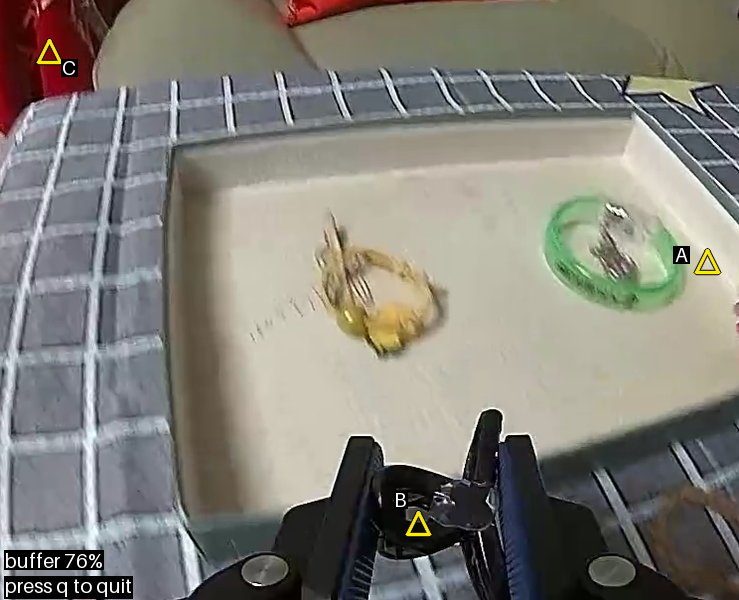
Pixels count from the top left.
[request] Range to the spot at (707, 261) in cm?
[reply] Looking through the camera, the spot at (707, 261) is about 31.1 cm away.
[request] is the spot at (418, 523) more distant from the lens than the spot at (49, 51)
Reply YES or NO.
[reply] NO
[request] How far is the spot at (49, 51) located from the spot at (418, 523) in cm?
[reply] As the crow flies, the spot at (49, 51) to the spot at (418, 523) is 81.4 cm.
